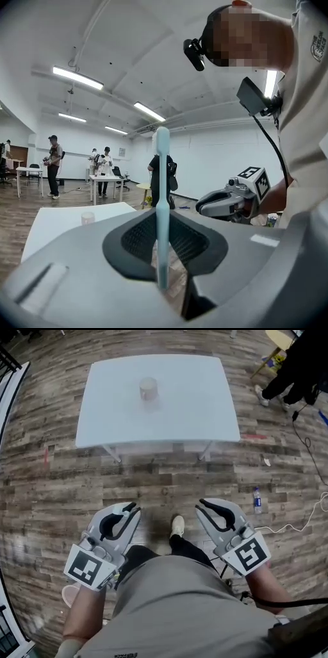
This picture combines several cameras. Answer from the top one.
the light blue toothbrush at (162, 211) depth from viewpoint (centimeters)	8.5
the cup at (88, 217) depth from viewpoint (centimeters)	43.4
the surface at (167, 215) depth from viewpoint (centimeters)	8.5
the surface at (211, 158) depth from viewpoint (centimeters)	337.0
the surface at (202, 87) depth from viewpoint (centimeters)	251.8
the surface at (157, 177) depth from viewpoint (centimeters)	180.8
